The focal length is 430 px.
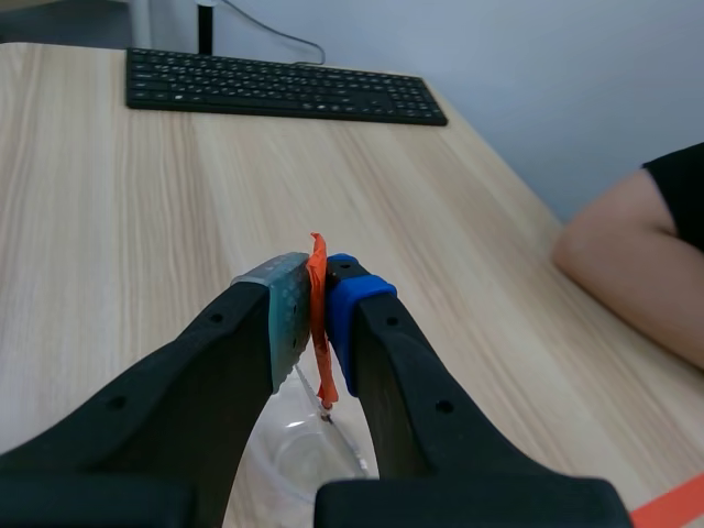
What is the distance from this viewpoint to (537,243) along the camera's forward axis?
0.485 metres

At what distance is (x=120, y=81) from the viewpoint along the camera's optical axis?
0.496m

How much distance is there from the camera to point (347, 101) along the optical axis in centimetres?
57.6

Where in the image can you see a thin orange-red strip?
(317, 256)

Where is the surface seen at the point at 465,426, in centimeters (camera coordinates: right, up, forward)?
(1.6, -2.4, 6.2)

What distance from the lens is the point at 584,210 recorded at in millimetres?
427

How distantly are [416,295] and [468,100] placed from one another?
47.5 centimetres

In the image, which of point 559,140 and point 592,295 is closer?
point 592,295

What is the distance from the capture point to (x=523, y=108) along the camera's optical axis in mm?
705

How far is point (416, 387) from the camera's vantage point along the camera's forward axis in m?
0.070

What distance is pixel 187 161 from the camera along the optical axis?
43.1cm

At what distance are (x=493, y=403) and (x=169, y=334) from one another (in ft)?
0.800

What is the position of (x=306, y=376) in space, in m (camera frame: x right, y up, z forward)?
(-0.037, -0.081, 0.301)

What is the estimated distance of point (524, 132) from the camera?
0.729m

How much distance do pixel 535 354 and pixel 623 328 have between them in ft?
0.396

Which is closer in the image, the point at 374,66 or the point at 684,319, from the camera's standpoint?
the point at 684,319

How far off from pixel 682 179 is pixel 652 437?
22.5 cm

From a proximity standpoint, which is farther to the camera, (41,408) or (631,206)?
(631,206)
